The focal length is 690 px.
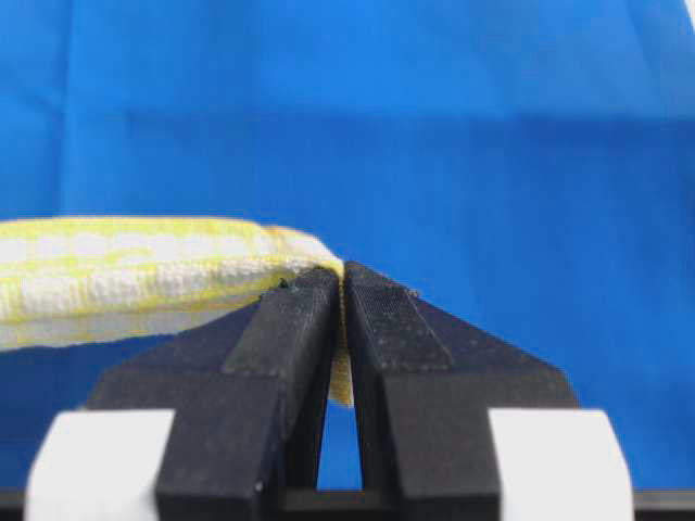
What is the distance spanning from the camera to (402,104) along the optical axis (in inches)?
12.23

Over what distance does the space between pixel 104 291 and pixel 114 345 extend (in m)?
0.10

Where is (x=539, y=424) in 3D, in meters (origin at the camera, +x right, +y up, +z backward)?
(0.023, -0.019, -0.078)

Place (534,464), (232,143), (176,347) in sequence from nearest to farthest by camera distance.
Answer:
(534,464), (176,347), (232,143)

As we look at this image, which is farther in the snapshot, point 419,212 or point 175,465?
point 419,212

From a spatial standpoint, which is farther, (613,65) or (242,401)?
(613,65)

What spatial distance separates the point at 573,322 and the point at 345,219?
0.10m

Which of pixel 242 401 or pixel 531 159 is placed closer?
pixel 242 401

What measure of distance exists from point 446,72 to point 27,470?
23.9 cm

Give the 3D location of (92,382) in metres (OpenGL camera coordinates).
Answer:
(-0.085, -0.045, -0.243)

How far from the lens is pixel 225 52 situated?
0.996 ft

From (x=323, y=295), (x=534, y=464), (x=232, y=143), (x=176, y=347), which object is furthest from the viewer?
(x=232, y=143)

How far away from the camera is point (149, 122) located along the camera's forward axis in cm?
28.5

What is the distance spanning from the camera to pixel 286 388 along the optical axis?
0.09 m

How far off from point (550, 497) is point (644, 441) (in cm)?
23.6

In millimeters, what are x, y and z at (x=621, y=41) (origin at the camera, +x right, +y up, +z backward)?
(144, 108, -347)

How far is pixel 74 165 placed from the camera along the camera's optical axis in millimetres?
272

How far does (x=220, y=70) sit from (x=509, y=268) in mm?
151

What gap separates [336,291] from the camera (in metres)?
0.15

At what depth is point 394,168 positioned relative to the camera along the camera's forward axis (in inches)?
11.75

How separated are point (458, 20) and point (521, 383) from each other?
27.9 centimetres

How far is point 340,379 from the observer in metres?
0.15

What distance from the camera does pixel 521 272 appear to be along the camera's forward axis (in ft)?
0.96
